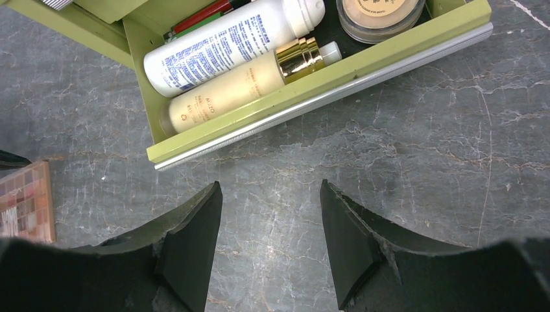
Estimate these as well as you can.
Vertical direction in the photo, the square pink-brown eyeshadow palette at 25,186 to the drawer at 457,27: up.
From the camera's view, relative to the square pink-brown eyeshadow palette at 25,186, the drawer at 457,27 is on the right.
toward the square pink-brown eyeshadow palette at 25,186, the camera-relative depth direction for the drawer at 457,27: farther
